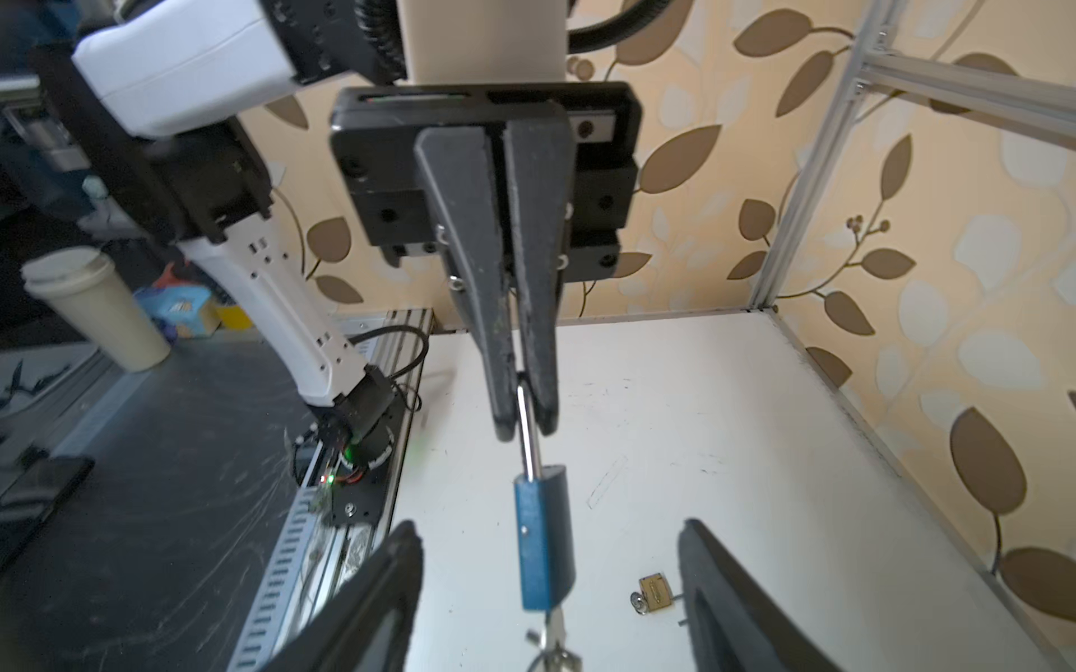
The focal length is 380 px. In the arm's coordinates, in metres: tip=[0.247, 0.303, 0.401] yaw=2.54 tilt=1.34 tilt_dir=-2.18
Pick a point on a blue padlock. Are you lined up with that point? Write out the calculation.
Blue padlock: pixel (541, 536)
Where the gripper would land if it went straight down: (547, 542)
Gap right in the picture ≈ -0.002 m
Gap up in the picture ≈ -0.005 m
Picture right, in the arm's axes = (cos(yaw), sin(yaw)) = (cos(2.54), sin(2.54)) = (-0.824, 0.566)
Picture up, in the arm's axes = (-sin(yaw), cos(yaw)) = (-0.566, -0.824)
Move = gap right × picture right + gap up × picture up = -0.002 × (-0.824, 0.566) + (-0.005) × (-0.566, -0.824) = (0.004, 0.003) m
Target = tip + move = (0.247, 0.303) + (0.004, 0.003) = (0.251, 0.306) m
Length of the move = √(0.004² + 0.003²) = 0.005 m
Lined up (within 0.02 m)? 0.005 < 0.02, so yes
